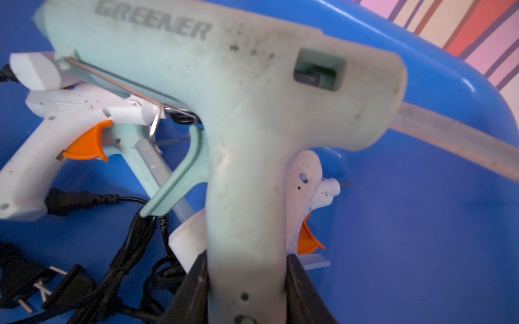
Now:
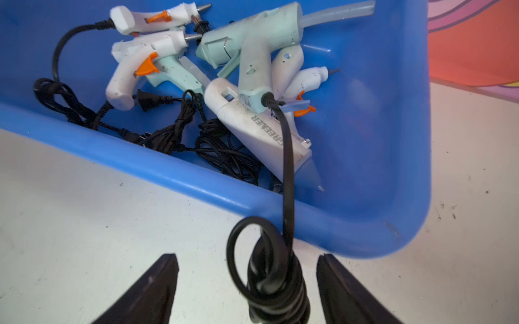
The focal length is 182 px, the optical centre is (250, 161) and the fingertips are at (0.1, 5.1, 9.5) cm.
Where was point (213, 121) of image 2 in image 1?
[177, 264]
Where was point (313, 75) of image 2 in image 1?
[324, 195]
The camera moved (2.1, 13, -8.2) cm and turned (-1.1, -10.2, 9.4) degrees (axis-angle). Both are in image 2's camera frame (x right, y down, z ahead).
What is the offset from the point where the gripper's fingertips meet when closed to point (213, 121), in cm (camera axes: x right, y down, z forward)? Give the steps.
Same point in image 1: (177, 264)
Lens distortion: small
Corrected for the turn = (177, 264) rotated by (1.1, 10.2, -9.4) degrees = (229, 262)
Shift in y = 262 - 121 = 141 px
Pixels from centre = 262 - 161 = 101 px
Depth = (focal length × move down - pixels from centre × move ahead) / shift = (182 × 13 - 101 × (-8.2)) / 141 = (2366 - (-828.2)) / 141 = 3194.2 / 141 = 22.7 cm
Right of the camera ≈ -4.7 cm
Down from the camera ≈ -4.7 cm
From the fingertips = (right, down, depth) - fingertips = (-4.7, -4.7, 22.7) - (0.1, 5.1, 9.5) = (-4.8, -9.8, 13.2) cm
Is that point where the fingertips would close? no
